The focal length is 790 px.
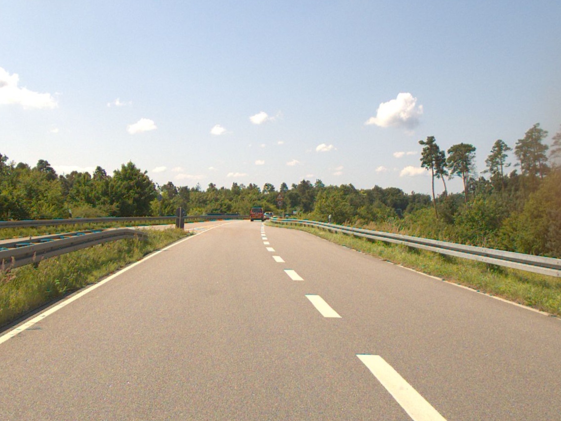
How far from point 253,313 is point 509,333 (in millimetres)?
3546

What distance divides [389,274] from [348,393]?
42.8ft

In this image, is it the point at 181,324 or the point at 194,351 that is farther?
the point at 181,324

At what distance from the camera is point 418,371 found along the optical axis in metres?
7.70

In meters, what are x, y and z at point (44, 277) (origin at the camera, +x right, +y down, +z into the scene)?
(-4.23, 1.15, 14.06)

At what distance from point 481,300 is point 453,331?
4194mm

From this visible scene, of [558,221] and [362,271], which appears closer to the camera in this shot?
[362,271]

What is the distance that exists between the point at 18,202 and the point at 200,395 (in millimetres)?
50834

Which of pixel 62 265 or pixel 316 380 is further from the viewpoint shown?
pixel 62 265

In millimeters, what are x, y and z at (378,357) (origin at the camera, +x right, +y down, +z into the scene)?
(1015, 1462, 8344)

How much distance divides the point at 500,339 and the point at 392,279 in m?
8.12

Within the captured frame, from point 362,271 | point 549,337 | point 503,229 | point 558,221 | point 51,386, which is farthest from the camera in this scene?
point 503,229

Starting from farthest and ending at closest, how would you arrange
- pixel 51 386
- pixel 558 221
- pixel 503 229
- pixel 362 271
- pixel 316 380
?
1. pixel 503 229
2. pixel 558 221
3. pixel 362 271
4. pixel 316 380
5. pixel 51 386

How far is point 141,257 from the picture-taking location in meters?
23.5

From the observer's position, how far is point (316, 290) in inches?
600

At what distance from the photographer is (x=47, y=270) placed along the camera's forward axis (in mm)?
14574

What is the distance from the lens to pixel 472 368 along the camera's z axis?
7886mm

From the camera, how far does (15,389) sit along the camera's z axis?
259 inches

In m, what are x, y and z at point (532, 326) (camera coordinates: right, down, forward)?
(3.44, 1.51, 11.07)

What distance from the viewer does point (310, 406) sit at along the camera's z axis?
20.9ft

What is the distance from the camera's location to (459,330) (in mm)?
10552

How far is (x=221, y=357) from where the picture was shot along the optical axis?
26.6 ft

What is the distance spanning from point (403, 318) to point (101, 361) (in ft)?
16.8
